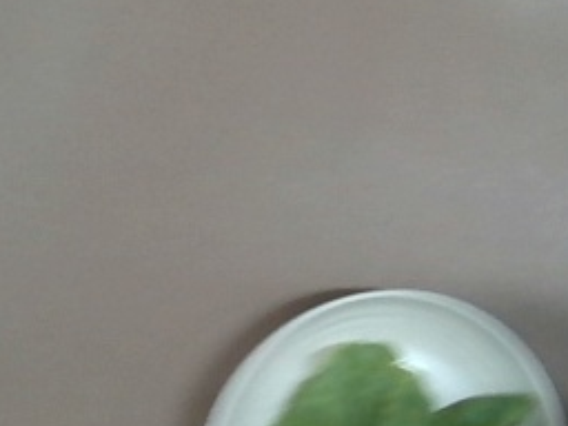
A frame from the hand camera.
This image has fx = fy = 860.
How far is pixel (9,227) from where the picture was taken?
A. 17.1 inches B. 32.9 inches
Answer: A
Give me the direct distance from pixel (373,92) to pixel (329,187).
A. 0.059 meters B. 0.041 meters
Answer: A
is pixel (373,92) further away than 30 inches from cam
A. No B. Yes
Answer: A
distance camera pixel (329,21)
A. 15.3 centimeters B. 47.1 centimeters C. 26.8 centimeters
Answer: B
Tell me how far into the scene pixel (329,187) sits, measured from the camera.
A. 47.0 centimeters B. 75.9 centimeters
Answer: A
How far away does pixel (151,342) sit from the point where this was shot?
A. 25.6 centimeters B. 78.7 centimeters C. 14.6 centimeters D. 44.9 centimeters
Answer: D
